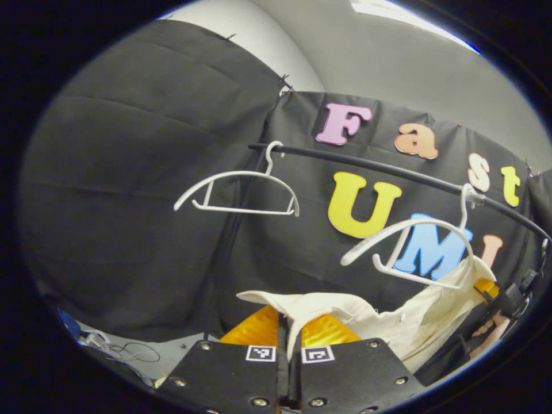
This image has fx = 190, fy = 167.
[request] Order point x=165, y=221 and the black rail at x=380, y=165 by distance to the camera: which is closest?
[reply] the black rail at x=380, y=165
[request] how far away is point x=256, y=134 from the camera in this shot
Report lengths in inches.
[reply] 43 in
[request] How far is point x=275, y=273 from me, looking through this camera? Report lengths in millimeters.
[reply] 903 mm
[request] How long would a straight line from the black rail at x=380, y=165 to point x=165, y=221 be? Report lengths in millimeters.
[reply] 889 mm
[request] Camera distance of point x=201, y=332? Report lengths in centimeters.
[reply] 102 cm
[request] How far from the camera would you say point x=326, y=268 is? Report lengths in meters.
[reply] 0.81 m
